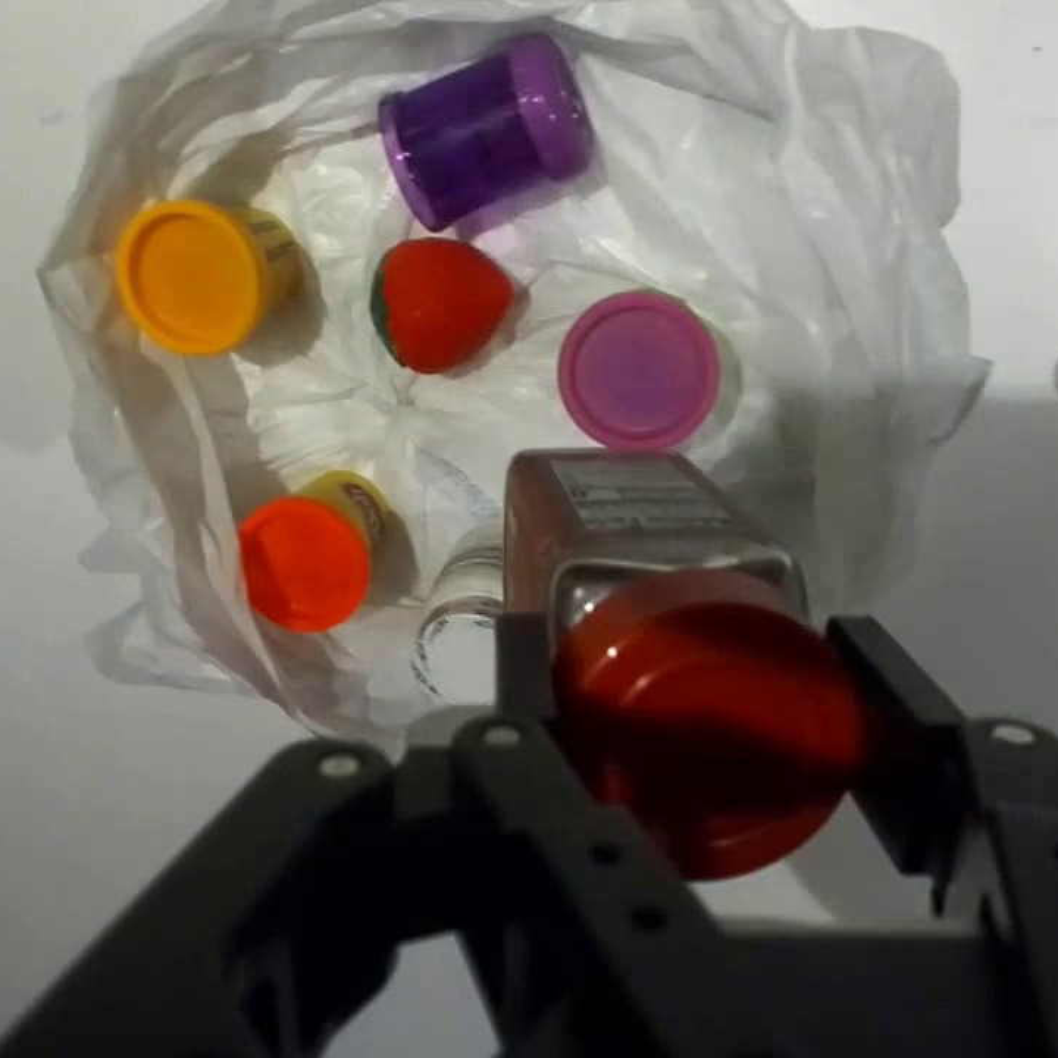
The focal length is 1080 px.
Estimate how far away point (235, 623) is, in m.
0.374
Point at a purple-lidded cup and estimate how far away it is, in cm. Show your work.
Pixel: (487, 134)
Edge pixels: (391, 169), (579, 94)
Apparent size = √((579 - 391)² + (169 - 94)²) = 202 px
Physical size ≈ 6.3 cm
Distance = focal length · physical size / apparent size = 1080 · 6.3 / 202 = 33.7 cm
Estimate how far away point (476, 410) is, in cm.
40.4
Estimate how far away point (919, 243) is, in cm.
29.5
